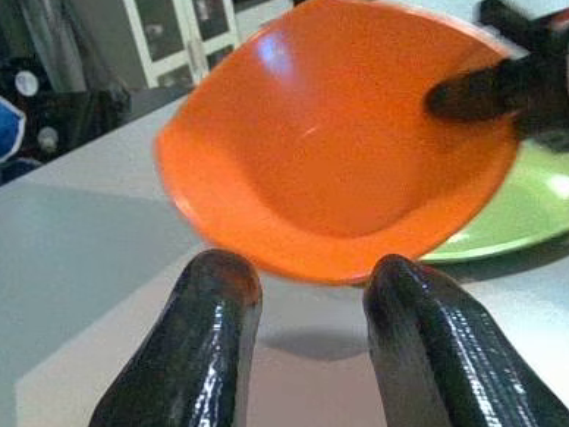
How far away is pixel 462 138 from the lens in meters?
0.312

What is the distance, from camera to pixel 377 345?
0.098m

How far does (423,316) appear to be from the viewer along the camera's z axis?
0.247 feet

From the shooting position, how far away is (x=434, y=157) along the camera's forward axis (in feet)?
1.062

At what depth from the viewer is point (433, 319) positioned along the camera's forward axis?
0.074 meters

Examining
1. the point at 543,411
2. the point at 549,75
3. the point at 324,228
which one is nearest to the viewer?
the point at 543,411

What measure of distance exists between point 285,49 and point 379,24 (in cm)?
5.7

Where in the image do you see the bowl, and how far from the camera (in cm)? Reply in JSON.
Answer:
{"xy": [333, 157], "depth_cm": 35.0}

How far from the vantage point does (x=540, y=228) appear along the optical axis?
40.2 cm

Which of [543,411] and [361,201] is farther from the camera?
[361,201]

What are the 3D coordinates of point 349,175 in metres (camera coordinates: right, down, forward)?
(0.037, -0.021, 0.342)

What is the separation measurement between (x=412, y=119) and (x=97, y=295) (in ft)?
0.863

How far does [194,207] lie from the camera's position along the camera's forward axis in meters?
0.314

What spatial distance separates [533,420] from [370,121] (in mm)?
301

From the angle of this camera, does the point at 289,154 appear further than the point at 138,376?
Yes

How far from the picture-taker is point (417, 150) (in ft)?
1.091

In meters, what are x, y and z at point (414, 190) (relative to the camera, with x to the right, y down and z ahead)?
(0.069, -0.012, 0.323)

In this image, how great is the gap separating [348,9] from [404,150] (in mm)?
93
